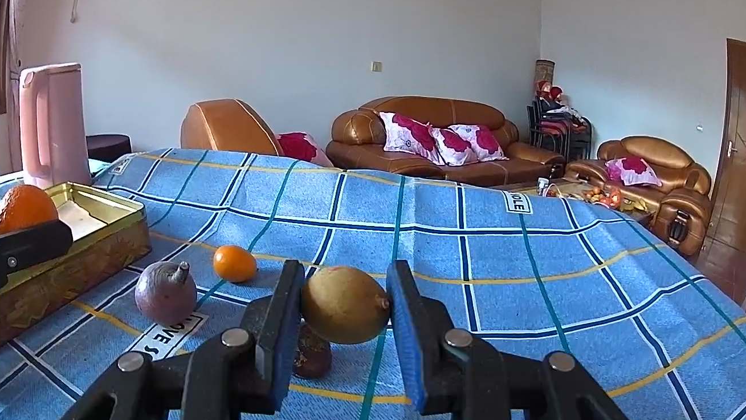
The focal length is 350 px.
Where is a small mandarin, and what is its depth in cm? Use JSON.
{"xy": [233, 262], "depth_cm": 30.2}
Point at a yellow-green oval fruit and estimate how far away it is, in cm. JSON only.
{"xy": [346, 315], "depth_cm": 9.9}
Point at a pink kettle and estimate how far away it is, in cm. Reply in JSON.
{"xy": [50, 123], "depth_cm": 40.0}
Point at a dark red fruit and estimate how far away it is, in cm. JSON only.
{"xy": [313, 352], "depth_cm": 20.4}
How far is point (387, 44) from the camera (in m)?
2.939
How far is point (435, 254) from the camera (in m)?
0.364
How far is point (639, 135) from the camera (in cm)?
276.7
